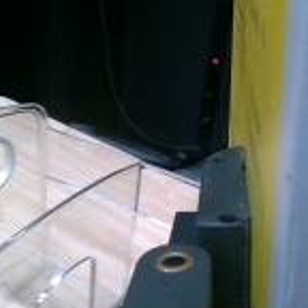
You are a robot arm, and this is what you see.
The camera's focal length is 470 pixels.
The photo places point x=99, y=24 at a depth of 1.57 m.
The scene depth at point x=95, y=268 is 0.32 m.
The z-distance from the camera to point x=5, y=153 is 0.32 m.
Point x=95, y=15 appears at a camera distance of 1.56 m.
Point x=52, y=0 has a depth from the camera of 1.46 m.
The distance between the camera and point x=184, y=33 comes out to 1.56 m.
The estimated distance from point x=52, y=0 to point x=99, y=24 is 0.17 m.
